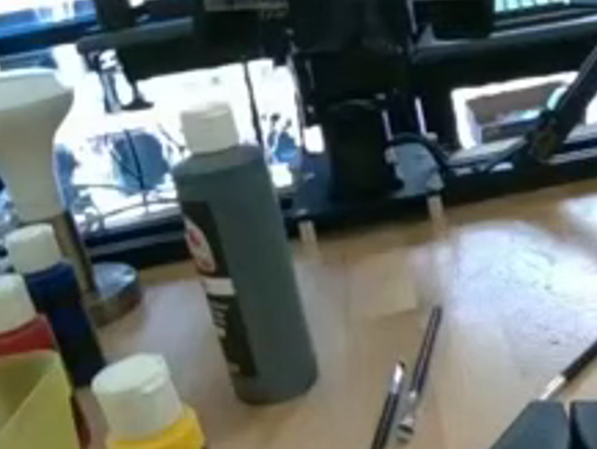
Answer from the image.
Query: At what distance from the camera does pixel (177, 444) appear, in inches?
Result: Roughly 13.4 in from the viewpoint.
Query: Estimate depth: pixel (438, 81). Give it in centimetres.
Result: It's roughly 112.4 cm from the lens.
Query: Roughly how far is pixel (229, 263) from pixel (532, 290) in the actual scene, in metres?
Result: That's roughly 0.203 m.
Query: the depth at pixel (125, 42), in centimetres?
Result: 123.0 cm from the camera.
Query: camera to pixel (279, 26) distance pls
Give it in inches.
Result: Roughly 22.6 in from the viewpoint.
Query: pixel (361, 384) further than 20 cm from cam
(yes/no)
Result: yes
